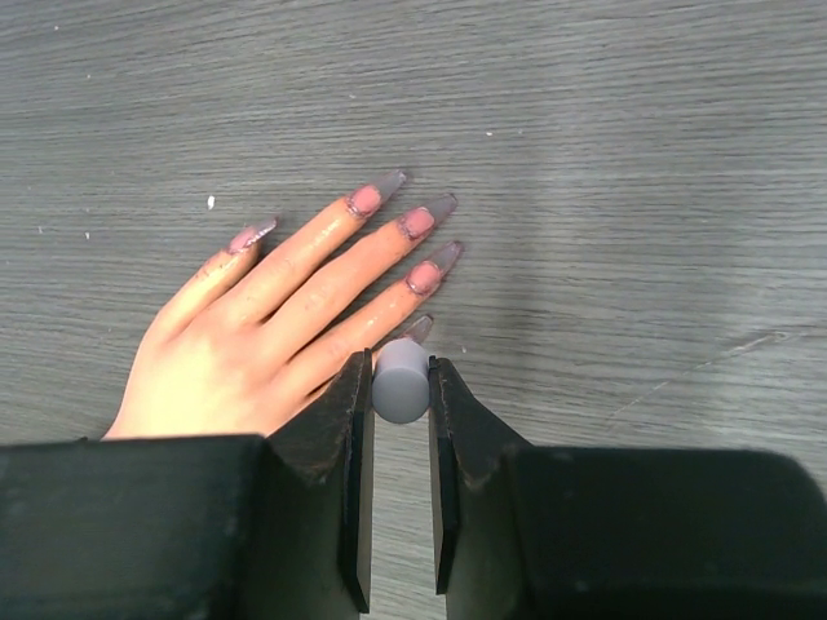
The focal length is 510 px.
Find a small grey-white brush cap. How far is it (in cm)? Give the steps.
Location: (401, 377)
Edge pixels: (374, 381), (427, 381)
Span in the image = 427 − 374 = 53 px
Real span ≈ 1.3 cm
Distance = focal length × real span / span in the image = 510 × 1.3 / 53 = 12.5 cm
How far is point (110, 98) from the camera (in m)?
0.24
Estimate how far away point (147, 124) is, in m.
0.24
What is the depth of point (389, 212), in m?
0.20
